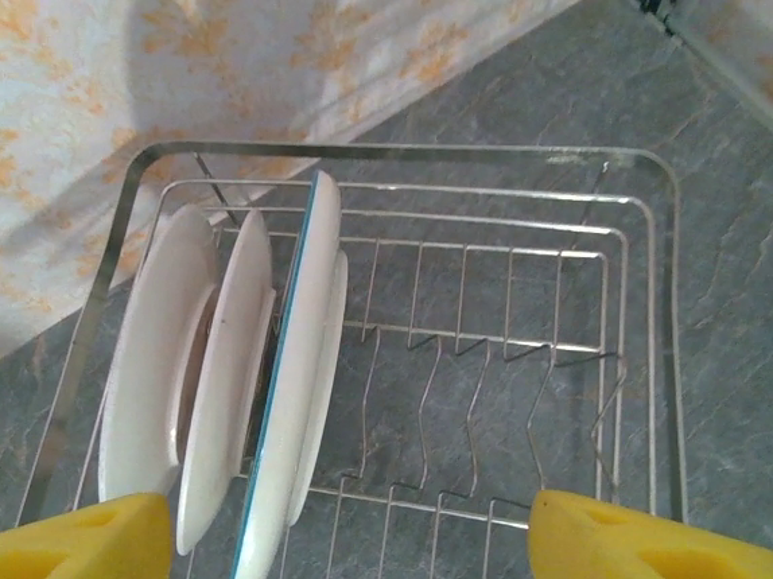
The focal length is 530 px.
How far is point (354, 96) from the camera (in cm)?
38.8
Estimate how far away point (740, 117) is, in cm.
36.7
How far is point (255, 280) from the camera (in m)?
0.236
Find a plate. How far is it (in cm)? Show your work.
Location: (244, 309)
Edge pixels: (193, 546), (262, 217)
Apparent size = √((262 − 193)² + (546 − 217)²) = 336 px
Physical size ≈ 15.2 cm
Distance from the camera = focal length × physical size ÷ apparent size = 530 × 15.2 ÷ 336 = 24.0 cm
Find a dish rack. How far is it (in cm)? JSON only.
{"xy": [508, 369], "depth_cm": 35.1}
